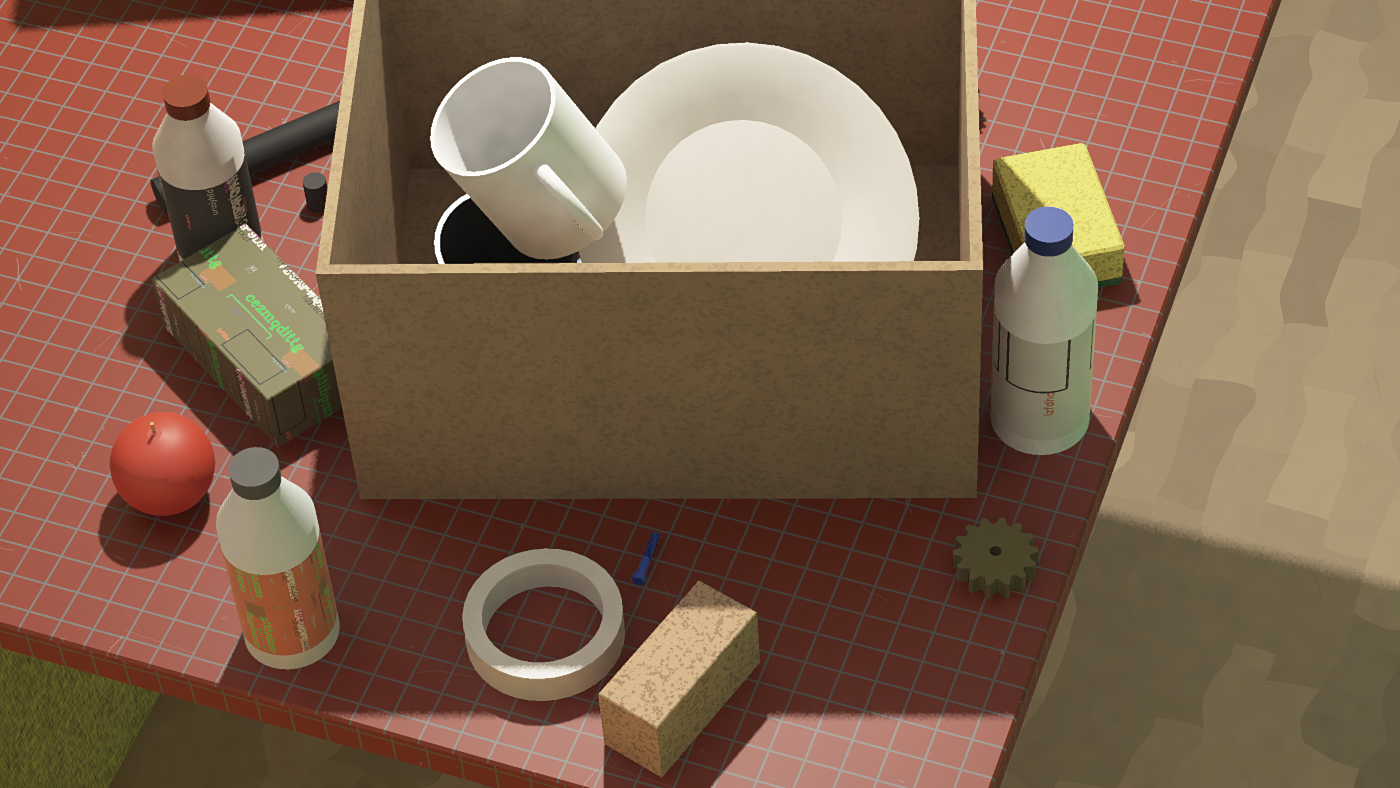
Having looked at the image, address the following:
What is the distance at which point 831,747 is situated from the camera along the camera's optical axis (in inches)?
81.40

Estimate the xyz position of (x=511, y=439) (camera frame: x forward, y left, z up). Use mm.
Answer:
(2155, 120, -29)

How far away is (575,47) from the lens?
7.527 ft

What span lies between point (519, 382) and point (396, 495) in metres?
0.14

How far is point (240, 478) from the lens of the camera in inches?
79.16

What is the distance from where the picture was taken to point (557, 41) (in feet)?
7.51

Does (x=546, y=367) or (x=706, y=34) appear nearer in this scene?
(x=546, y=367)

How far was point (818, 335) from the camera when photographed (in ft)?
6.78

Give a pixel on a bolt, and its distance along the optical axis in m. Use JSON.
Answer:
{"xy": [646, 560], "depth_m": 2.156}

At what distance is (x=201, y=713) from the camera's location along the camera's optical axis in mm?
3225

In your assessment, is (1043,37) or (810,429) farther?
(1043,37)

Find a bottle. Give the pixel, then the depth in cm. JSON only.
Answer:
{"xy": [276, 564], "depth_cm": 204.2}

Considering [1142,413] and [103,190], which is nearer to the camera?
[103,190]

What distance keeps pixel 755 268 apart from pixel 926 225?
0.34 metres

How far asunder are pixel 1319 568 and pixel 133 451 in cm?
147.2

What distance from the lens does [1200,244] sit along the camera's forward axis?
354.9 centimetres

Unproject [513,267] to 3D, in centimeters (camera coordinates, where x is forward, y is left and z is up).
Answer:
(203.5, 11.2, 7.6)

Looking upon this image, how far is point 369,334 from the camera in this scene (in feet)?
6.83

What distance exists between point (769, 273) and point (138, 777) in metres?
1.36
